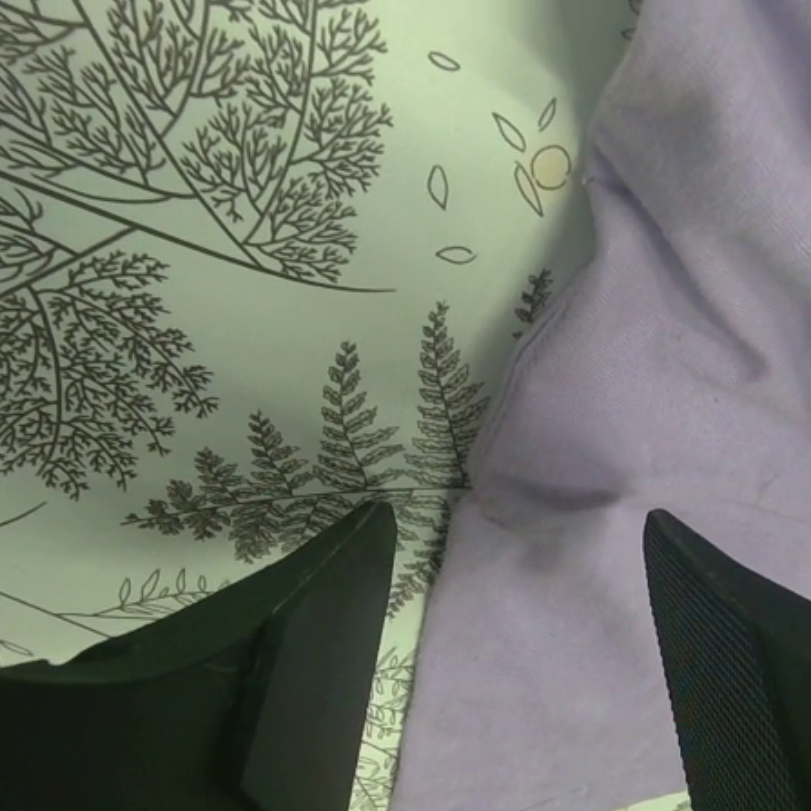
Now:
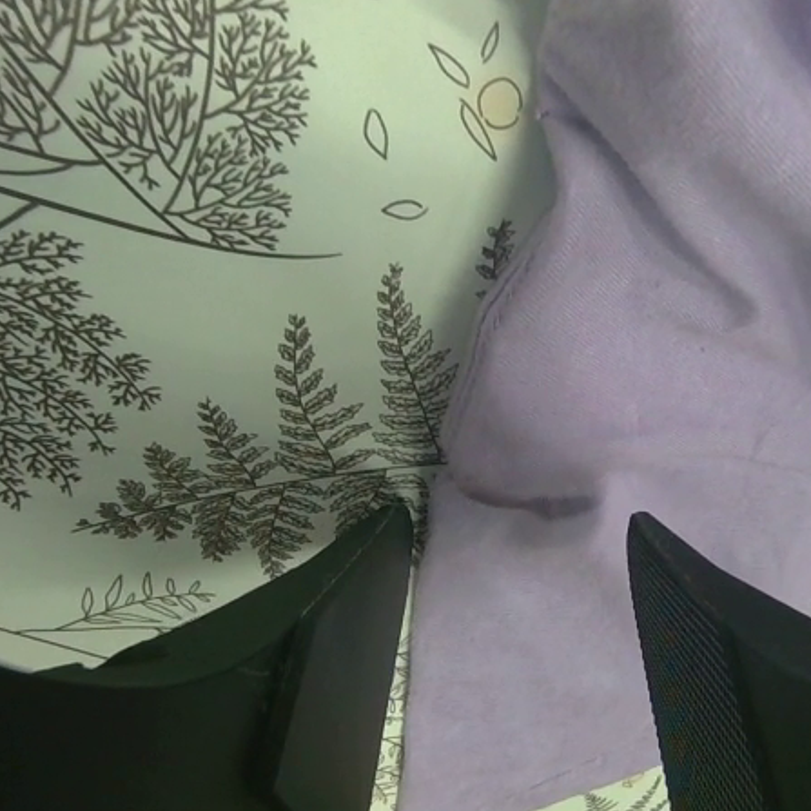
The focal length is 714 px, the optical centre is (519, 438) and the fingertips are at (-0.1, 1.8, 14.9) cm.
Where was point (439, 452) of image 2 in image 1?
[464, 477]
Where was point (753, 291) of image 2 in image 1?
[767, 351]
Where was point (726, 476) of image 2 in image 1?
[729, 521]
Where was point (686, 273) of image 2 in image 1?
[707, 329]
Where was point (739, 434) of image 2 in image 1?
[744, 482]
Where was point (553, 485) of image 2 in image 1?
[568, 515]
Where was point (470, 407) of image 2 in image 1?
[500, 437]
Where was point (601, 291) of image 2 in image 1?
[627, 340]
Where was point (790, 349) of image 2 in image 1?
[797, 406]
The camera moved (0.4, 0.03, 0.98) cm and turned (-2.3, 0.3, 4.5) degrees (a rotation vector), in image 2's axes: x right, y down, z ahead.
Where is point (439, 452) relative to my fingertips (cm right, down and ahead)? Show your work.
Match in image 1: (464, 477)
Lens distortion: small
Without the rotation = (464, 477) rotated by (2.3, -0.3, -4.5) degrees = (462, 453)
Shift in x = 462 - 439 = 23 px
Pixels from centre = 462 - 519 = -57 px
Depth = (focal length * move right - pixels from centre * move ahead) / shift = (714 * 0.4 - (-57) * 0.98) / 23 = (285.6 - (-55.86)) / 23 = 341.46 / 23 = 14.8 cm
Right of the camera = (x - centre x) * depth / focal length = (439 - 519) * 14.8 / 714 = -1.7 cm
Down from the camera = (y - centre y) * depth / focal length = (452 - 438) * 14.8 / 714 = 0.3 cm
Offset = (right, down, depth) - fingertips = (-1.7, 0.3, 14.8) - (-0.1, 1.8, 14.9) = (-1.6, -1.5, -0.1) cm
Between the fingers? maybe
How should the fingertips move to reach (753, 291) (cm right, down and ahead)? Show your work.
Match in image 1: (767, 351)
Lens distortion: small
Without the rotation = (767, 351) rotated by (2.3, -0.3, -4.5) degrees = (756, 303)
Shift in y = 303 - 291 = 12 px
Pixels from centre = 303 - 438 = -135 px
Depth = (focal length * move down - pixels from centre * move ahead) / shift = (714 * 0.03 - (-135) * 0.98) / 12 = (21.42 - (-132.3)) / 12 = 153.72 / 12 = 12.8 cm
Right of the camera = (x - centre x) * depth / focal length = (753 - 519) * 12.8 / 714 = 4.2 cm
Down from the camera = (y - centre y) * depth / focal length = (291 - 438) * 12.8 / 714 = -2.6 cm
Offset = (right, down, depth) - fingertips = (4.2, -2.6, 12.8) - (-0.1, 1.8, 14.9) = (4.3, -4.4, -2.1) cm
Between the fingers? no
